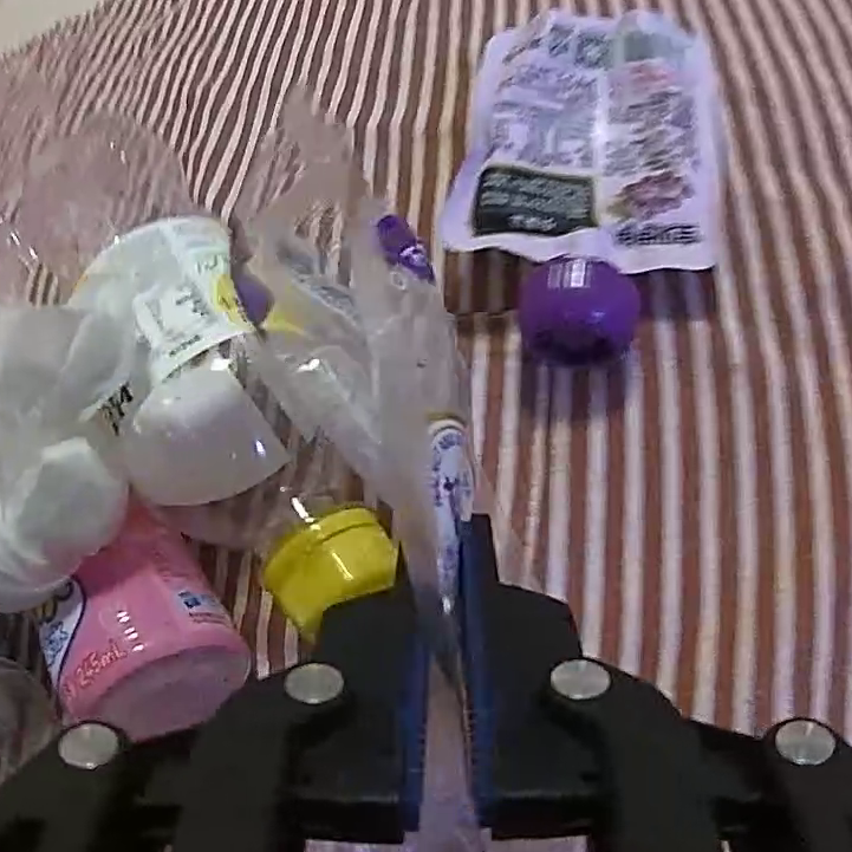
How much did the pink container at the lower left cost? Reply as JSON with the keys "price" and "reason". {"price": null, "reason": "The price can't be determined from the photo."}
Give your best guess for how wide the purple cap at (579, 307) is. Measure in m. It measures about 0.032 m.
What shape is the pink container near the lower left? Roughly cylindrical
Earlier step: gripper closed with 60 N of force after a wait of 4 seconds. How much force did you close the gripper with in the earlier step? I closed the gripper with 60 N of force.
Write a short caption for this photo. A black gripper holds clear plastic packaging above a striped cloth scattered with colourful containers and a pouch.
